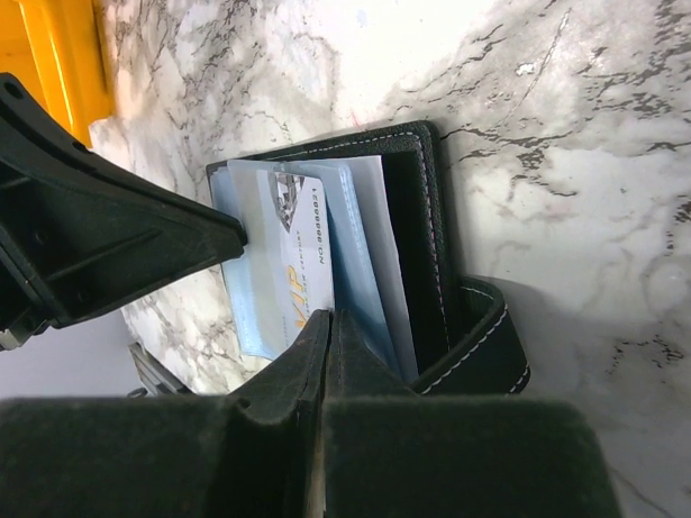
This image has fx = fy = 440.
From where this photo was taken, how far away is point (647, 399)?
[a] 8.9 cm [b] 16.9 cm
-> a
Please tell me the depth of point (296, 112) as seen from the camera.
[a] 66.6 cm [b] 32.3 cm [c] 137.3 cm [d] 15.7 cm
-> d
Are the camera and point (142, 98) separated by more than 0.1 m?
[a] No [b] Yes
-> b
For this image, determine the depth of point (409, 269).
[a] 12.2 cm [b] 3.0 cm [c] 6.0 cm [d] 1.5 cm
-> a
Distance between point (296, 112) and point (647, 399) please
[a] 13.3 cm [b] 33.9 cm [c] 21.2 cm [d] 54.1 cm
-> a
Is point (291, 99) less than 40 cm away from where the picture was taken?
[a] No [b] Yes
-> b
